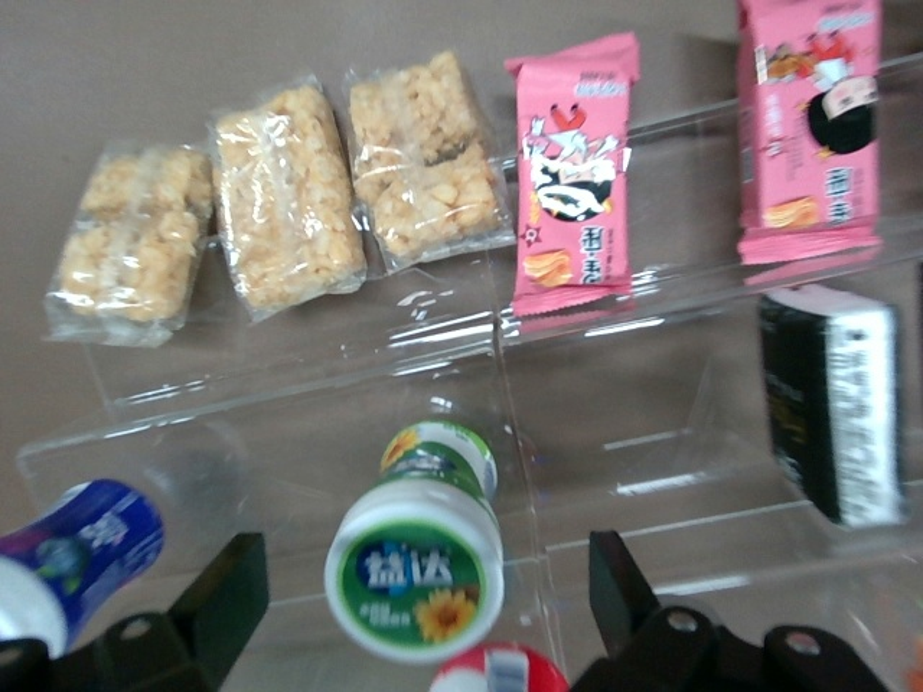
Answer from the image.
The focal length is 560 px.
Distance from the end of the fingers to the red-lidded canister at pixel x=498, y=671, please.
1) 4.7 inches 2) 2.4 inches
2
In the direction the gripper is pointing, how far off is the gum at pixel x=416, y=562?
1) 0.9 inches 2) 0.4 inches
2
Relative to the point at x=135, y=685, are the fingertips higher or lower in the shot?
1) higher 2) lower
1
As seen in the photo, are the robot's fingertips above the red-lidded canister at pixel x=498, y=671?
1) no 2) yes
2
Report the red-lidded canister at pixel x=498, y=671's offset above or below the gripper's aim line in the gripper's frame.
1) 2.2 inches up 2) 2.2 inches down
2
